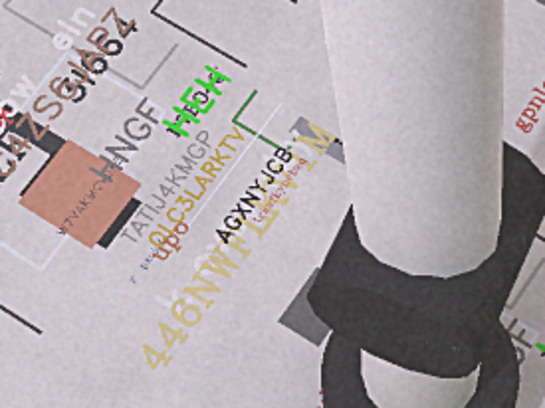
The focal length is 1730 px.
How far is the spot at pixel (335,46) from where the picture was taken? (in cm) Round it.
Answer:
40 centimetres
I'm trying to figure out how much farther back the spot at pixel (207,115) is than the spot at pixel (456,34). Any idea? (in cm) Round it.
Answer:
33 centimetres
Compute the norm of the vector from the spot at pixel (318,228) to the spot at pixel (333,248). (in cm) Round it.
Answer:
18 centimetres
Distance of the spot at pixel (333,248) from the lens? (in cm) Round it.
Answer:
52 centimetres
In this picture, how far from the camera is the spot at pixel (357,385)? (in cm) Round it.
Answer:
63 centimetres
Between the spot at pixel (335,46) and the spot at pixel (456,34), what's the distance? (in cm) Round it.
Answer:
3 centimetres
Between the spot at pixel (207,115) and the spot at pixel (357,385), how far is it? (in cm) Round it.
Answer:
15 centimetres
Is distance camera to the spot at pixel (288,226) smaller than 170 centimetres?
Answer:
yep
